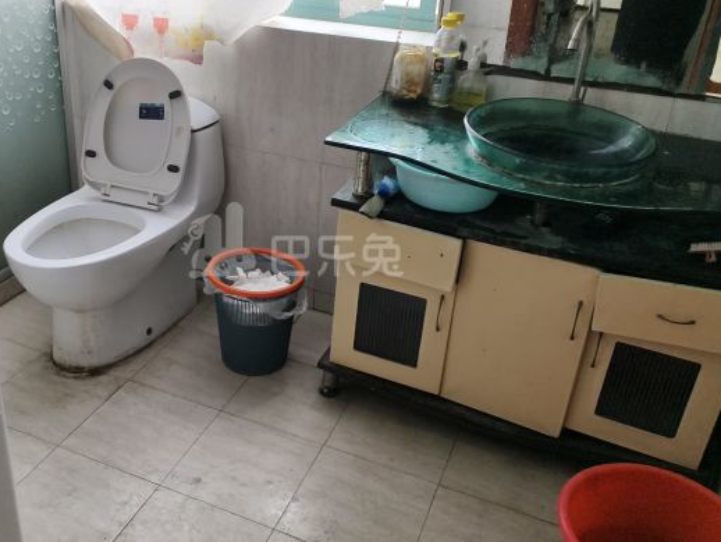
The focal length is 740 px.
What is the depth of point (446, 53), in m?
1.937
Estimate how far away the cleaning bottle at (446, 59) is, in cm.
197.1
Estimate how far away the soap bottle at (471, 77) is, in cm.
196.1
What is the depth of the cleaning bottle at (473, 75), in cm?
196.1
